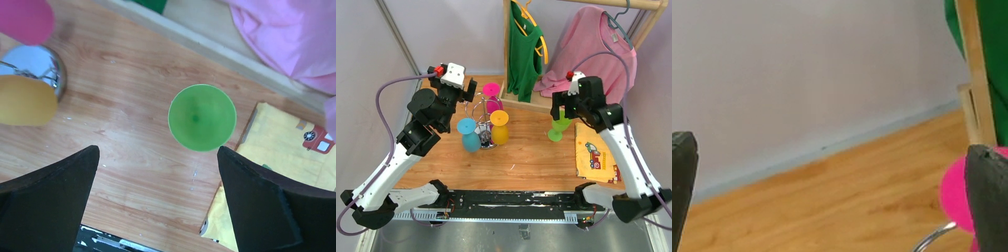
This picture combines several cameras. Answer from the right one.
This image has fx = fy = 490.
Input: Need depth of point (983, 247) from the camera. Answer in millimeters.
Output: 132 millimeters.
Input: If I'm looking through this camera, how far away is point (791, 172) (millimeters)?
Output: 798 millimeters.
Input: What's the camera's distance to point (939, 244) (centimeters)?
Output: 63.5 centimeters.
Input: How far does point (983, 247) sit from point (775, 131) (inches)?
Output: 26.3 inches.
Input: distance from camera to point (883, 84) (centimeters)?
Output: 76.1 centimeters.
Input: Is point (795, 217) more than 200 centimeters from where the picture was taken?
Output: Nope.
